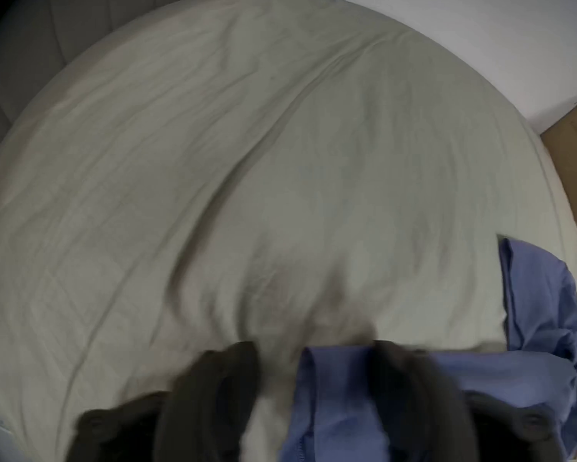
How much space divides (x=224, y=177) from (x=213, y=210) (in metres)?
0.022

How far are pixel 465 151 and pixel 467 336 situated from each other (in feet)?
0.640

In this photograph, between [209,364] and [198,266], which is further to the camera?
[198,266]

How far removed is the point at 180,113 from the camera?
0.140 metres

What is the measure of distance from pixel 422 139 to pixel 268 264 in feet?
0.583

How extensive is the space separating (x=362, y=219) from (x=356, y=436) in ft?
0.425

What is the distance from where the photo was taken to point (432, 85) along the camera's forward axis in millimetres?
231

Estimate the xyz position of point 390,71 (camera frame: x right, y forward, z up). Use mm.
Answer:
(122, 216, 212)

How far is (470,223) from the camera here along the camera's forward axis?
0.139m

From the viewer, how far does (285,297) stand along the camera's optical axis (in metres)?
0.103

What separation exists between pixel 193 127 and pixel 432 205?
18.0 cm

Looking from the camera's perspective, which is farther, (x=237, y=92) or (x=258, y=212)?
(x=237, y=92)

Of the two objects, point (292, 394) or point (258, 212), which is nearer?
point (292, 394)

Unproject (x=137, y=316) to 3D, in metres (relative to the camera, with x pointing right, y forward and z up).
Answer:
(-0.079, 0.090, -0.040)

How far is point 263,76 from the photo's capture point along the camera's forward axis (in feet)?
0.547

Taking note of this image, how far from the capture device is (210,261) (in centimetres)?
10.5

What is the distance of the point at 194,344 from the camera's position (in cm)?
8.9

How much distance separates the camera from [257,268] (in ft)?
0.350

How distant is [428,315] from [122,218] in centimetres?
19.2

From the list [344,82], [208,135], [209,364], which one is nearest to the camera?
[209,364]

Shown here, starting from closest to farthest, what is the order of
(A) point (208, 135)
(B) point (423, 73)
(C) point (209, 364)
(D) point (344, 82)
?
(C) point (209, 364), (A) point (208, 135), (D) point (344, 82), (B) point (423, 73)

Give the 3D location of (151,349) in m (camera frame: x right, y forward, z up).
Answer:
(-0.070, 0.085, -0.056)

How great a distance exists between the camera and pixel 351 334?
0.099 meters
